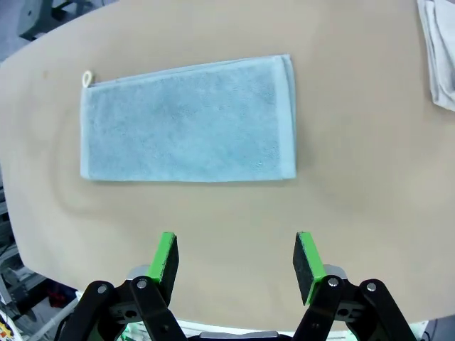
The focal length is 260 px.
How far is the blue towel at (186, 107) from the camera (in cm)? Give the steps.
Real size ≈ 17.0 cm
Endpoints: (185, 67), (189, 181)
Size in the image = √((189 − 185)² + (181 − 67)²) = 114 px
Depth = focal length × real size ÷ size in the image = 260 × 17.0 ÷ 114 = 38.8 cm
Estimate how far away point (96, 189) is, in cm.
43.0
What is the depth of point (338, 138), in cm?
32.3
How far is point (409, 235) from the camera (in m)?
0.318
